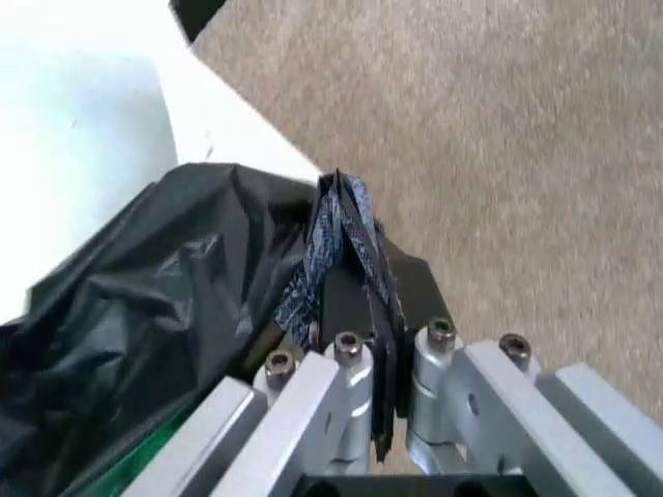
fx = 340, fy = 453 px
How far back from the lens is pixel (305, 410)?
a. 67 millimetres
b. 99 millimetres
a. 67 millimetres
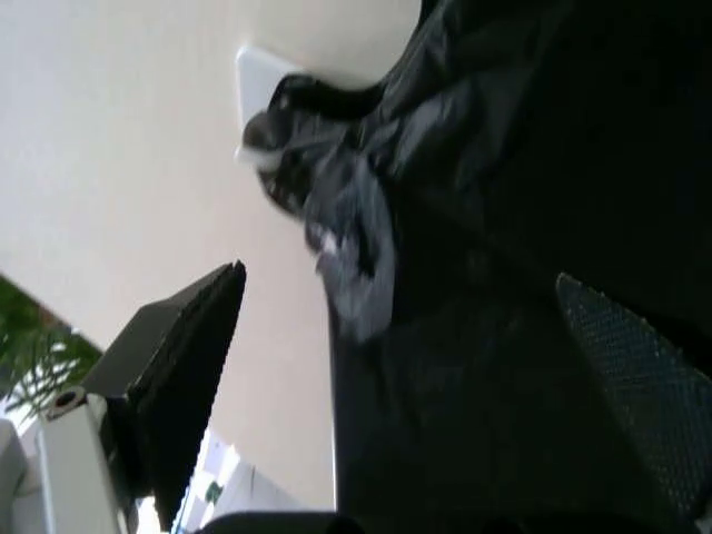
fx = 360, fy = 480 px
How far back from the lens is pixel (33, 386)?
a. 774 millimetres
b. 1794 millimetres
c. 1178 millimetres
c. 1178 millimetres
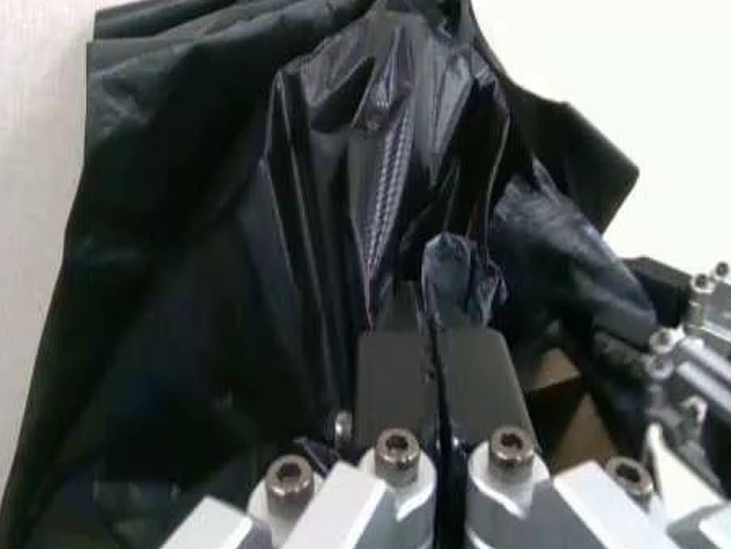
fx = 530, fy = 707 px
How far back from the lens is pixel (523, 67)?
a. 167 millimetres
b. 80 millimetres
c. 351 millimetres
c. 351 millimetres
